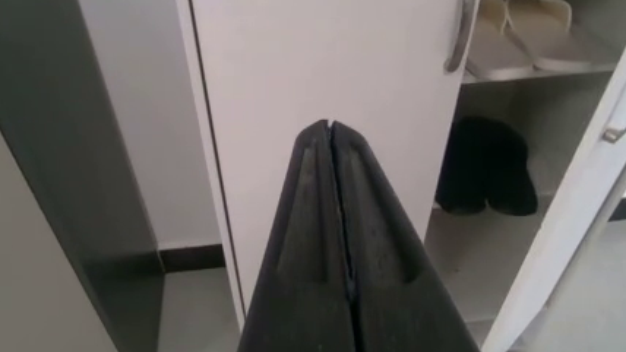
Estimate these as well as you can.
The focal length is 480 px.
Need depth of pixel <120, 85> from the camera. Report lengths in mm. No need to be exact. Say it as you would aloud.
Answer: Five hundred forty millimetres.
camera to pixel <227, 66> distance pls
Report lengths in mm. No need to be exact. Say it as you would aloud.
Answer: Three hundred nineteen millimetres.
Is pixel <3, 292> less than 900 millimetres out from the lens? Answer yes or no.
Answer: Yes.
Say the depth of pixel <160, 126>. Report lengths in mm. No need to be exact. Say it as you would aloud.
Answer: Five hundred eighty-three millimetres.
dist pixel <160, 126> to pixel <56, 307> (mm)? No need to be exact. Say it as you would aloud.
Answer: Two hundred thirty-four millimetres.
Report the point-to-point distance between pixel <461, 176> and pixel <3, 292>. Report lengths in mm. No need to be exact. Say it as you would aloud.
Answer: Four hundred sixty-seven millimetres.
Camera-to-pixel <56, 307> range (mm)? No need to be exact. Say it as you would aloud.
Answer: Four hundred sixty-two millimetres.
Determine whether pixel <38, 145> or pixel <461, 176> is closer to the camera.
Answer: Pixel <38, 145>.
